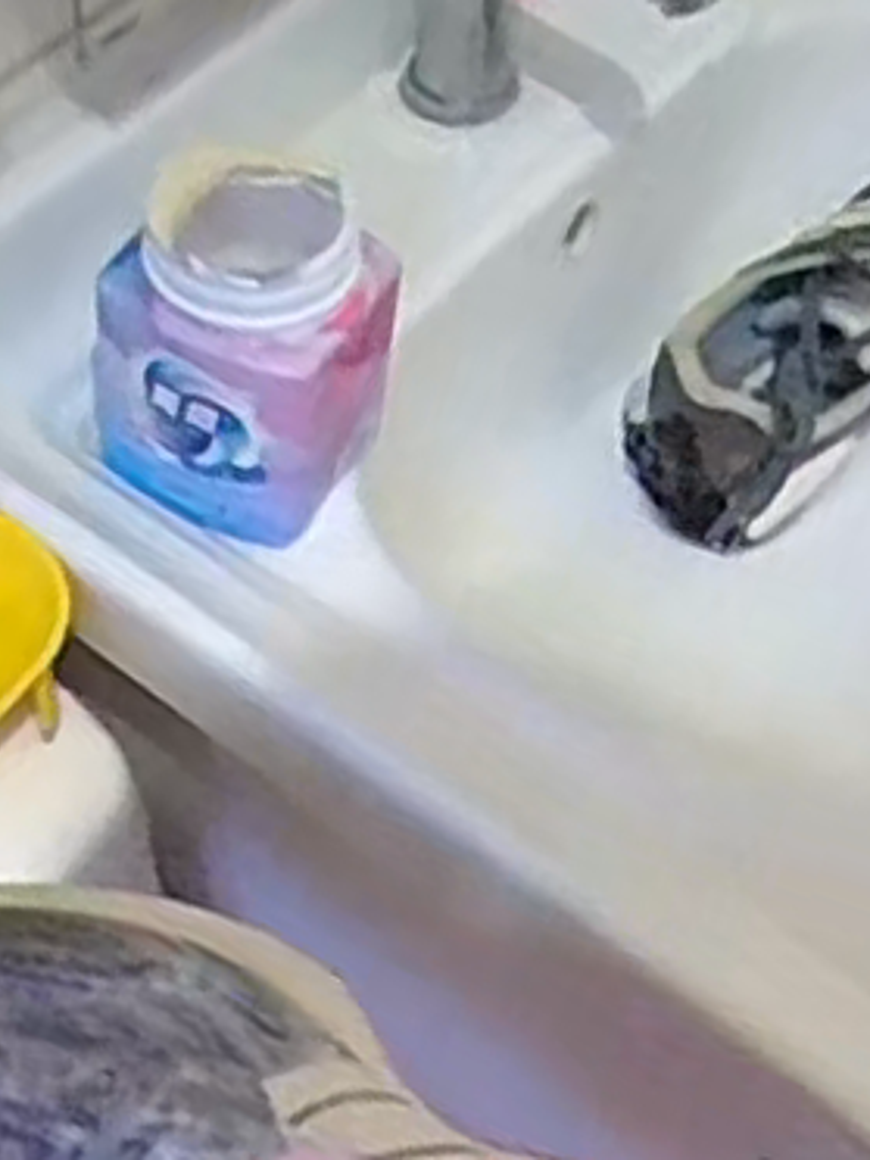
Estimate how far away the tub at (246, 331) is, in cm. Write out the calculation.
Opposite edges: (246, 163), (246, 543)
True span ≈ 13.3 cm
Apparent span = 543 - 163 = 380 px
Focal length ≈ 1870 px
Distance from the camera = focal length · true span / apparent span = 1870 · 13.3 / 380 = 65.5 cm
